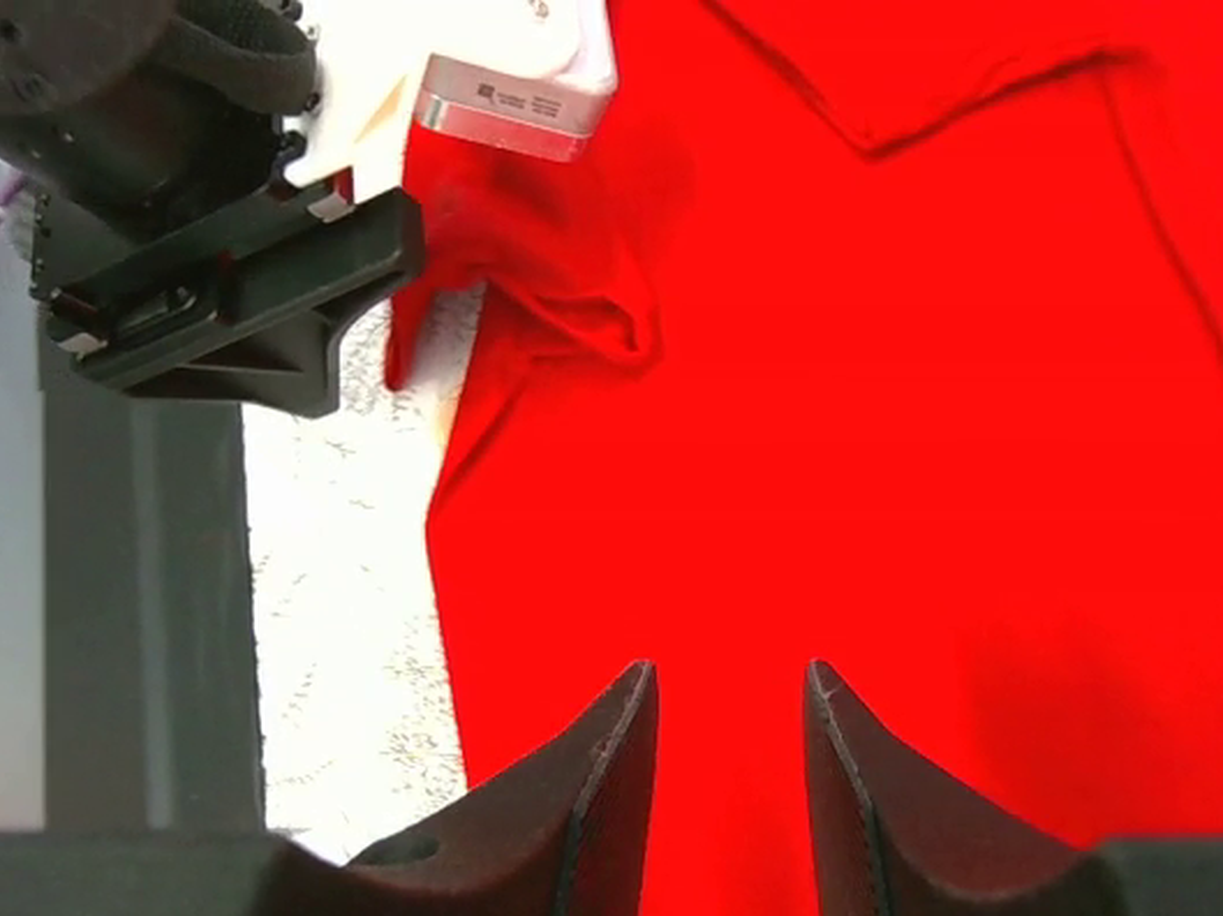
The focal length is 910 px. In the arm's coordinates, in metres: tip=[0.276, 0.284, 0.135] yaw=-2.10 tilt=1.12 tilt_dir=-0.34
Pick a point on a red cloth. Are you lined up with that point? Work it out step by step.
Red cloth: at (1050, 403)
Going straight down, the gripper lands at: (878, 716)
Offset right in the image ~ 0.052 m
Offset up in the image ~ 0.085 m
Image right, in the arm's axes = (cos(yaw), sin(yaw)) = (cos(-2.10), sin(-2.10)) = (-0.505, -0.863)
Image up, in the arm's axes = (-sin(yaw), cos(yaw)) = (0.863, -0.505)
Move = offset right * image right + offset up * image up = 0.052 * (-0.505, -0.863) + 0.085 * (0.863, -0.505) = (0.047, -0.088) m
New position = tip + move = (0.276, 0.284) + (0.047, -0.088) = (0.323, 0.196) m
Distance to move = sqrt(0.047**2 + (-0.088)**2) = 0.100 m
Lined up (within 0.02 m)? 0.100 >= 0.02, so no
